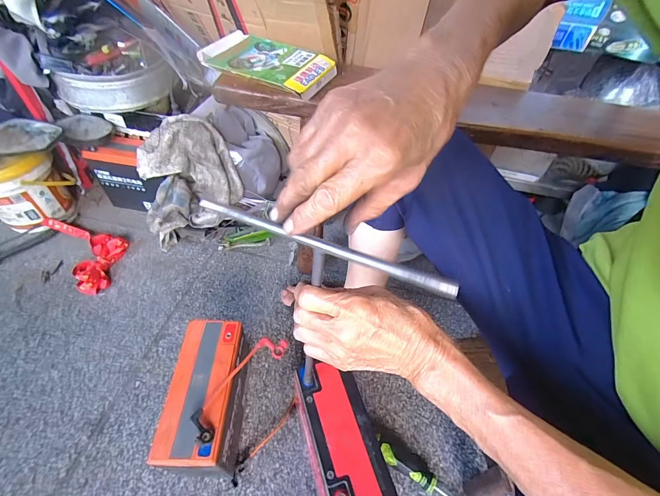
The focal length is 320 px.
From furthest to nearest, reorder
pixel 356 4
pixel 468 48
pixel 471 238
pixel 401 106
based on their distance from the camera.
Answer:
pixel 356 4 > pixel 471 238 > pixel 468 48 > pixel 401 106

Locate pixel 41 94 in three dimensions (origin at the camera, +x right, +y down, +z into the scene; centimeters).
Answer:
(-66.5, -35.4, 74.4)

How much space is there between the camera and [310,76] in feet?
1.55

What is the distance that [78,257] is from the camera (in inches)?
29.90

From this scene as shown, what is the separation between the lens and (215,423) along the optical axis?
0.40 meters

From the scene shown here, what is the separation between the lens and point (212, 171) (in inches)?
31.14

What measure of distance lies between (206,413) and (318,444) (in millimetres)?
144

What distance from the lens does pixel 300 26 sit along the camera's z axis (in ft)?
1.73

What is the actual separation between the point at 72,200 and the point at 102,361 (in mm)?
485

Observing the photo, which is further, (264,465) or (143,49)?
(143,49)

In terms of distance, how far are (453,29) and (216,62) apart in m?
0.38

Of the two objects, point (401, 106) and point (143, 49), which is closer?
point (401, 106)

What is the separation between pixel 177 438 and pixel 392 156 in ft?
1.34

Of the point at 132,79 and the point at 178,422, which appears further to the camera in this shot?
the point at 132,79

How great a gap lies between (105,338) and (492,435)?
69.4cm

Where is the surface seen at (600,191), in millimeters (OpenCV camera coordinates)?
(679, -142, 811)

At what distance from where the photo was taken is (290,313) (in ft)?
2.28

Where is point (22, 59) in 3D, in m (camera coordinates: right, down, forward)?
(-0.624, -0.381, 0.654)

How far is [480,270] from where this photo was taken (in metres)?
0.37

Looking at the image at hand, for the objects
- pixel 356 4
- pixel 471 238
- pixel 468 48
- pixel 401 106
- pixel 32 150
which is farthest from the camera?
pixel 32 150

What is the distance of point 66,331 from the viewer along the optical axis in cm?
64.5

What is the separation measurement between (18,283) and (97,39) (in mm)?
573

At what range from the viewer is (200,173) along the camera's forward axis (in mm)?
791
